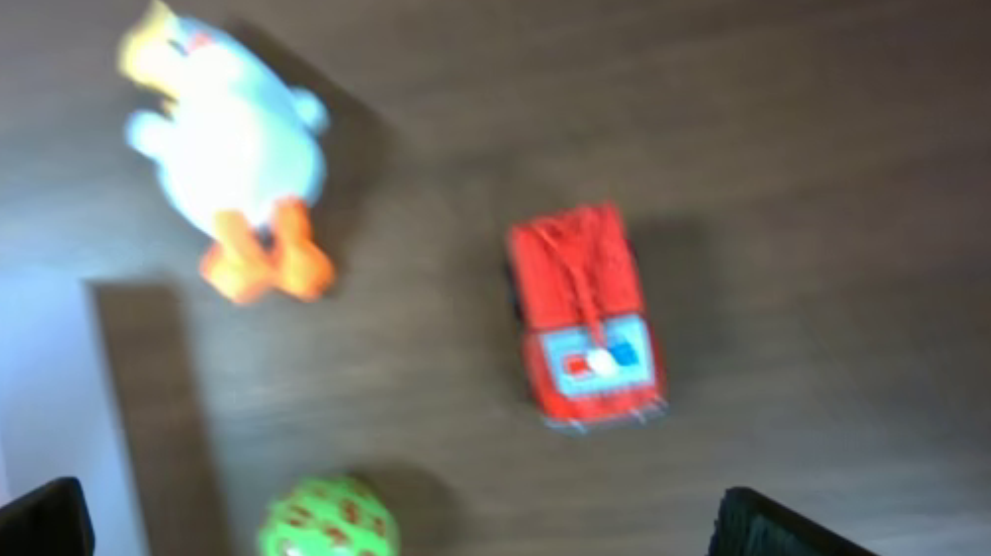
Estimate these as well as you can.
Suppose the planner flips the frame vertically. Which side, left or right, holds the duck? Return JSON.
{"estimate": "left"}
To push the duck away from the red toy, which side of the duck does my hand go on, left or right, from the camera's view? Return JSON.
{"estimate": "right"}
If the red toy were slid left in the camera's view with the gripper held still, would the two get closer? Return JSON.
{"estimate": "yes"}
